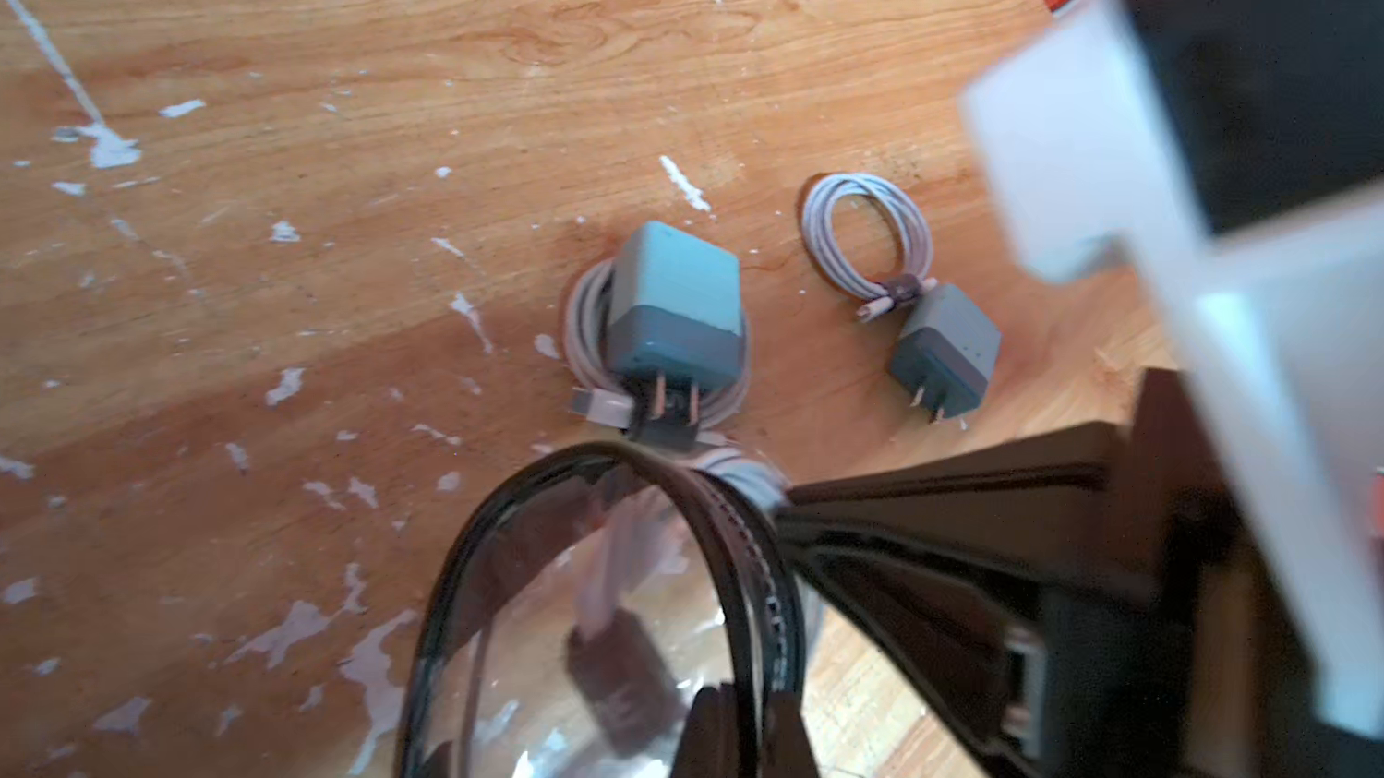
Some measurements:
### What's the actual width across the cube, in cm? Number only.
4.6

